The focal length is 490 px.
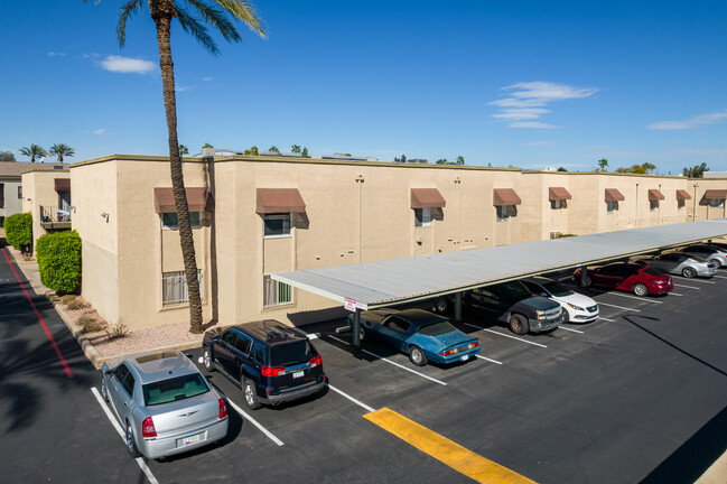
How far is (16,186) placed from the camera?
48482mm

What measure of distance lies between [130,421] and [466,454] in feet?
22.4

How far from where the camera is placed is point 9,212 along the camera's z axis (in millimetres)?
48135

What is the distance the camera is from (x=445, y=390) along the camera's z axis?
13.4 metres

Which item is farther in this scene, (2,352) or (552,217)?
(552,217)

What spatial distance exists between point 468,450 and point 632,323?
1291 centimetres

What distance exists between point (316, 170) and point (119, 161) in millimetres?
7330

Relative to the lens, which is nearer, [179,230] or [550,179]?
[179,230]

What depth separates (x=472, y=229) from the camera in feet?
86.6

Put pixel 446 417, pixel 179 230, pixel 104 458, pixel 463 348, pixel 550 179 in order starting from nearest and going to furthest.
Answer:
pixel 104 458
pixel 446 417
pixel 463 348
pixel 179 230
pixel 550 179

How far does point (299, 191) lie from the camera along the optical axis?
777 inches

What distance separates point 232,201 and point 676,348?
16.3 meters

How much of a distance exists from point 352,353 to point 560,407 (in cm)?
676

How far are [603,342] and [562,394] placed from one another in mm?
5471

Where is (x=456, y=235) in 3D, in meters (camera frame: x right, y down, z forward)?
(4.82, -0.32, 25.62)

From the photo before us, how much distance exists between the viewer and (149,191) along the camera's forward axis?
739 inches

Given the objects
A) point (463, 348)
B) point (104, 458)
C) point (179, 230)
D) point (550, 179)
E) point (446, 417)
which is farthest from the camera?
point (550, 179)

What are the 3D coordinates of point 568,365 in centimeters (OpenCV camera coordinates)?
(632, 382, 1521)

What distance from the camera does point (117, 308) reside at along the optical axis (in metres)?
18.5

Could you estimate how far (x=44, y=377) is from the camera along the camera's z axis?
14419mm

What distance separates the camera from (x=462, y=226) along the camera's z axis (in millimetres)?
25886

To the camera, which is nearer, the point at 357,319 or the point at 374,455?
the point at 374,455

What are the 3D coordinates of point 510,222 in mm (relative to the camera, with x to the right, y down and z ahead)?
(8535, -1137, 28711)
